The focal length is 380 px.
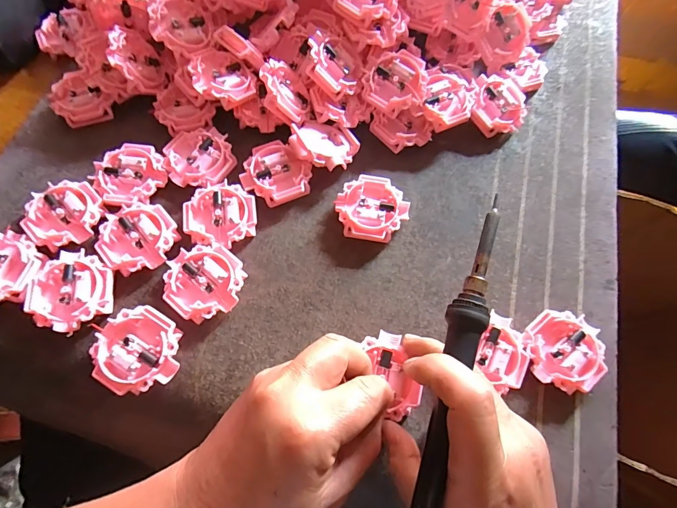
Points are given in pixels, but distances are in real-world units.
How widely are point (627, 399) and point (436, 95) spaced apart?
0.714 meters

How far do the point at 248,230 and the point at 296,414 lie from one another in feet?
0.491

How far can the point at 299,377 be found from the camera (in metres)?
0.195

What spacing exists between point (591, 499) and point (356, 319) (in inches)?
7.24

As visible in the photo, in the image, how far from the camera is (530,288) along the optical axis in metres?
0.290

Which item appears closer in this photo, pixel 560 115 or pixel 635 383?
pixel 560 115

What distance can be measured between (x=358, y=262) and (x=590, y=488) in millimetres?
208

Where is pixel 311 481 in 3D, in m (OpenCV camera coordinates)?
(-0.012, 0.105, 0.175)

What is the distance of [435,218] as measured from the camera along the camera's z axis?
30.9cm

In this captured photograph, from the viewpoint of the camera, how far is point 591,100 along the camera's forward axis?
0.361m

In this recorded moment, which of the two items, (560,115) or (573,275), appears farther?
(560,115)

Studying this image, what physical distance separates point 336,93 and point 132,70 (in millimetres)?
165

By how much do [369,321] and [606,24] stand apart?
41.2cm

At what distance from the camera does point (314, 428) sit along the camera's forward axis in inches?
6.86

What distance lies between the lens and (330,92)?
31.6 cm

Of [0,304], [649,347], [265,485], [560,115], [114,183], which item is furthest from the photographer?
[649,347]

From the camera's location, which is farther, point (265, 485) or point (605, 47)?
point (605, 47)

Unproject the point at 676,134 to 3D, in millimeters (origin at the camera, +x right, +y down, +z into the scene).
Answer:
(524, -186, 592)

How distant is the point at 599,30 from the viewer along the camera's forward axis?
0.401 meters

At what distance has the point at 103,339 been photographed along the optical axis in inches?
9.75

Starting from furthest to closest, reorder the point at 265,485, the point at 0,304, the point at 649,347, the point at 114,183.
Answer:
the point at 649,347
the point at 114,183
the point at 0,304
the point at 265,485

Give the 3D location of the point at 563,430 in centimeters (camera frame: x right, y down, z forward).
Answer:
(14.8, 11.6, 25.1)

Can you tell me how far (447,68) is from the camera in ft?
1.153
